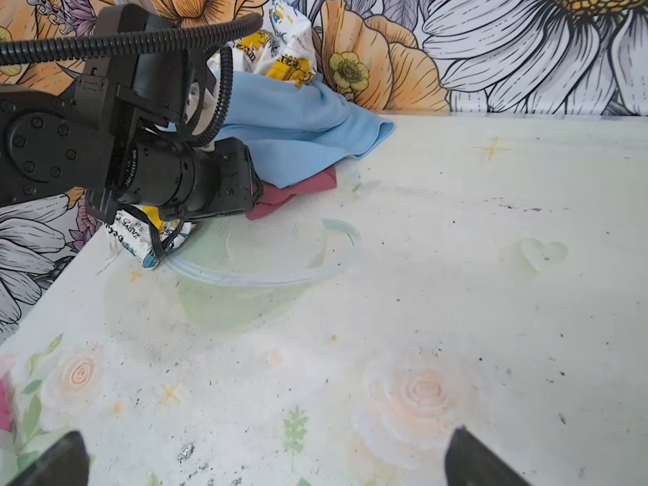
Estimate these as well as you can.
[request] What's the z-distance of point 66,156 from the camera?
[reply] About 19.2 centimeters from the camera.
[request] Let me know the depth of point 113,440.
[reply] Depth: 33.7 centimeters.
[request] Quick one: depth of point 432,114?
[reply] I'd estimate 50.1 centimeters.
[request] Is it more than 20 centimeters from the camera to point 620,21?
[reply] yes
